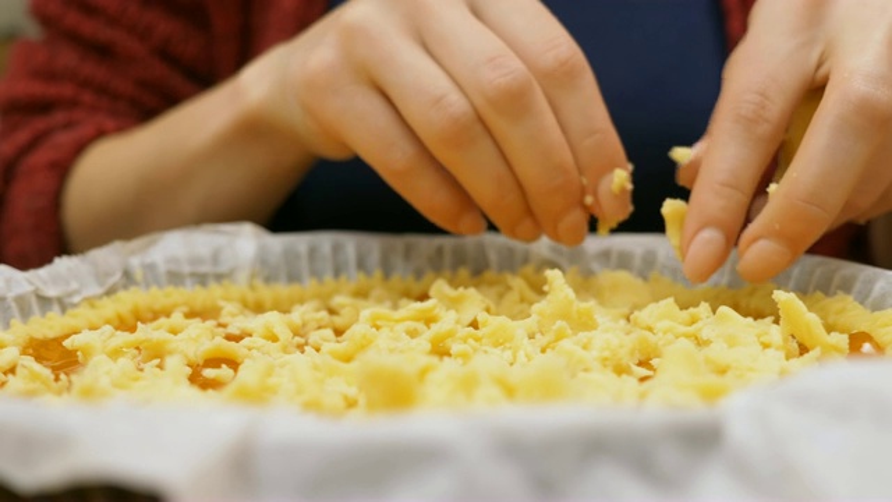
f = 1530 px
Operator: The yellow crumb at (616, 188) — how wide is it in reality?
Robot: Approximately 1.1 centimeters.
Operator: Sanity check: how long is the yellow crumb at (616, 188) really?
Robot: Approximately 2.1 centimeters.
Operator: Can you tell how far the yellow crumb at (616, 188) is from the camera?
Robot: Approximately 42.1 centimeters.
